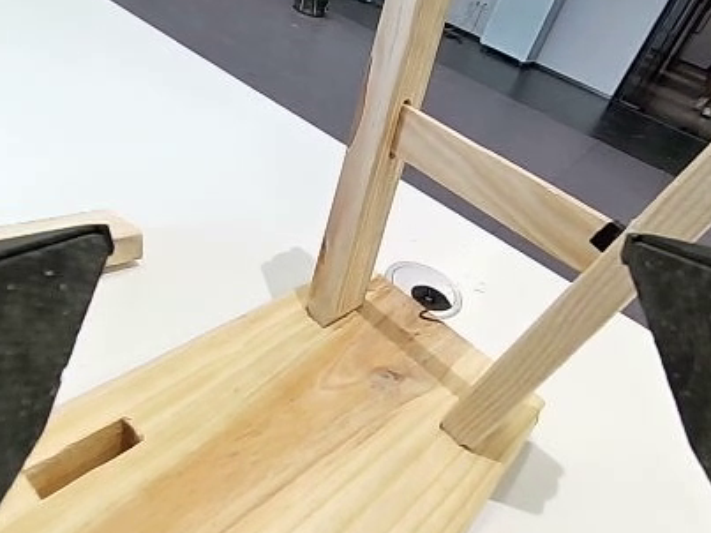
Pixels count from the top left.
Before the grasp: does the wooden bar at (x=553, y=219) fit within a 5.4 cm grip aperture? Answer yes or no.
yes
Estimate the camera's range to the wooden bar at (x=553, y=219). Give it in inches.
9.0
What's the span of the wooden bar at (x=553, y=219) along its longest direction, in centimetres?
10.4
